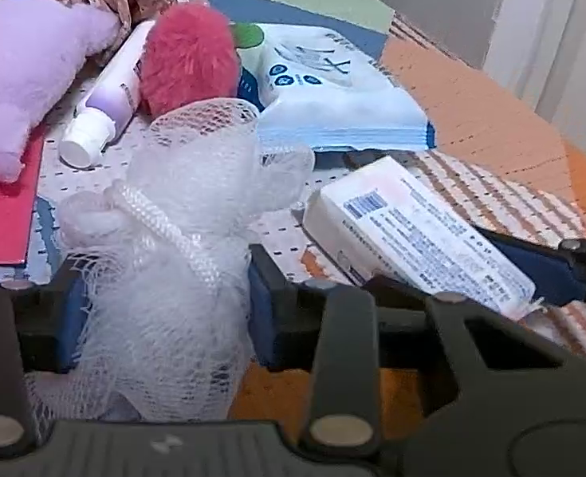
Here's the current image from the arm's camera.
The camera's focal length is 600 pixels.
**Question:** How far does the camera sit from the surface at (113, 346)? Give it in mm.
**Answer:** Approximately 128 mm

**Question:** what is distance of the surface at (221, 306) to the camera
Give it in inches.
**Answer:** Approximately 5.2 in

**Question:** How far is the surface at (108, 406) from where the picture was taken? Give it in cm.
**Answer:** Approximately 13.0 cm

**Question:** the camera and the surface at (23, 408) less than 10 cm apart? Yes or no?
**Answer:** Yes

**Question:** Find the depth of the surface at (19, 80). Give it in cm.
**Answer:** Approximately 19.5 cm

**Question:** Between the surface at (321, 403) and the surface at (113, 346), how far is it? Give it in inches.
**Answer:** Approximately 2.8 in

